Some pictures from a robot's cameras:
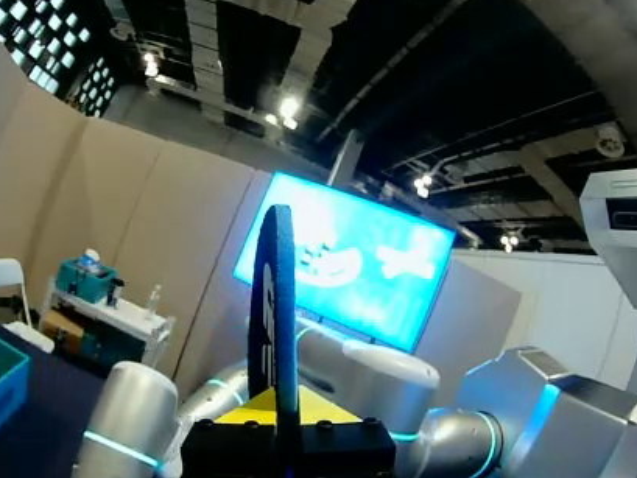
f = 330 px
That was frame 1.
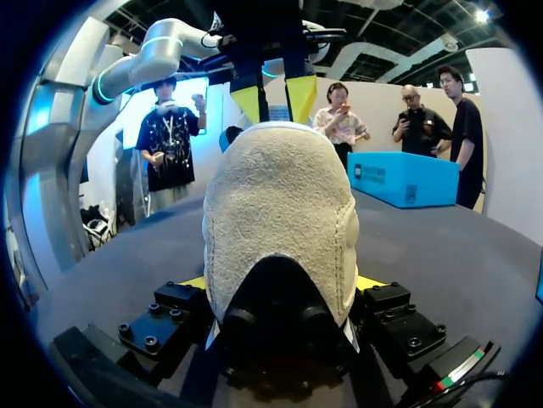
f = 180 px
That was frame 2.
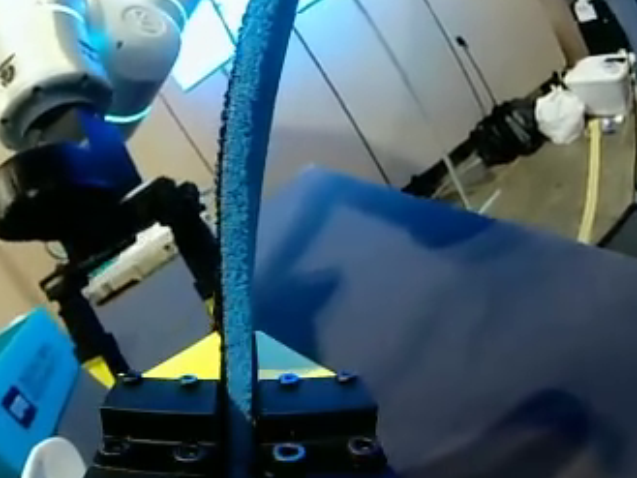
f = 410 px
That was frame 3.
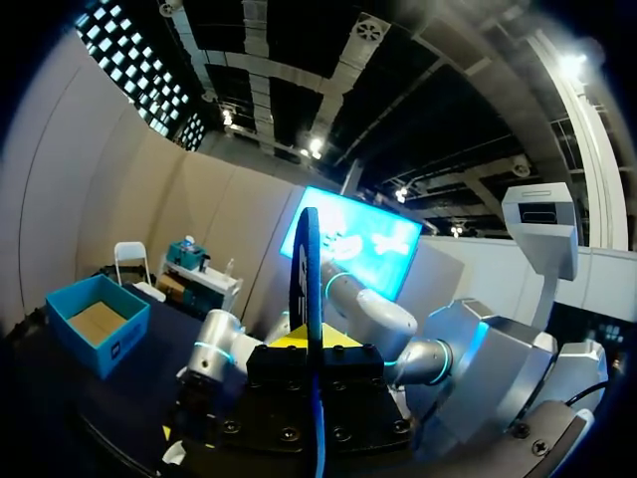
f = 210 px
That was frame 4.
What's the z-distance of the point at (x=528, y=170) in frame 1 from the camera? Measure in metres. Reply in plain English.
That's 5.51 m.
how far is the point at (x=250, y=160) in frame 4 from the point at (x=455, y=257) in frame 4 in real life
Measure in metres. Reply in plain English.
Around 7.49 m.
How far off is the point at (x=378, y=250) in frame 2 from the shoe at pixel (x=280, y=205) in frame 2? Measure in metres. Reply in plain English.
Roughly 0.21 m in a straight line.
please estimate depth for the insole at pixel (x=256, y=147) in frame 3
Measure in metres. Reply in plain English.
The insole at pixel (x=256, y=147) in frame 3 sits about 0.07 m away.
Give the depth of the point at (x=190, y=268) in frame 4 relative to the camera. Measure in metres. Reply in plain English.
Looks like 1.68 m.
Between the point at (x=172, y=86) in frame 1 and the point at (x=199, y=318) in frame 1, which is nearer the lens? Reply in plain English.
I'd say the point at (x=199, y=318) in frame 1.
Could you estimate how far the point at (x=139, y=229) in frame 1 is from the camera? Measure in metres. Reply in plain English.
Maybe 2.19 m.
